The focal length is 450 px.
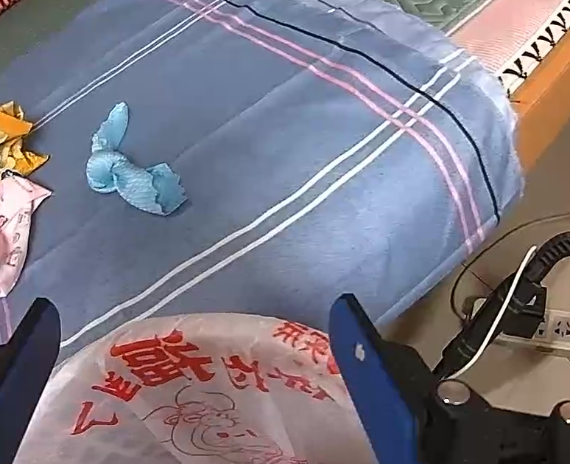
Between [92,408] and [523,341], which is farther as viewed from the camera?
[523,341]

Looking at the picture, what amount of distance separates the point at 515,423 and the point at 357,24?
386 millimetres

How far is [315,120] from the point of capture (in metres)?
0.33

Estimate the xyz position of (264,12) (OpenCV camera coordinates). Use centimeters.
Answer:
(-1.5, -23.6, 45.0)

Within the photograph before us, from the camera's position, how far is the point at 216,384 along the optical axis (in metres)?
0.22

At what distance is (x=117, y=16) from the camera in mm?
565

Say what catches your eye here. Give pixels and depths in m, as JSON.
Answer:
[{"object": "white bin bag", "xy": [205, 372], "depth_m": 0.212}, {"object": "power strip", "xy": [557, 335], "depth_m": 0.495}, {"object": "blue crumpled cloth", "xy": [132, 170], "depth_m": 0.319}]

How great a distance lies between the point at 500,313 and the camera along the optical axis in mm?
374

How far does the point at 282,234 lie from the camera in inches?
11.46

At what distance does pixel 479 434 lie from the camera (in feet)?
0.23

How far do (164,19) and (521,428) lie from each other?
568 mm

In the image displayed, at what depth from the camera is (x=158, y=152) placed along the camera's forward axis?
1.191 ft

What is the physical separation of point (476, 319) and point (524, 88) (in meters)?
0.21

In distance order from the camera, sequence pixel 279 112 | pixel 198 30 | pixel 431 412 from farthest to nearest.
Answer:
pixel 198 30 → pixel 279 112 → pixel 431 412

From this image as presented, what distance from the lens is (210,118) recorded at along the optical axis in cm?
36.9

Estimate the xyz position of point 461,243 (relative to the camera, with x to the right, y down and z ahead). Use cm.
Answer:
(13.8, 1.1, 33.4)

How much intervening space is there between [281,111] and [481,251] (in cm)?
42.0
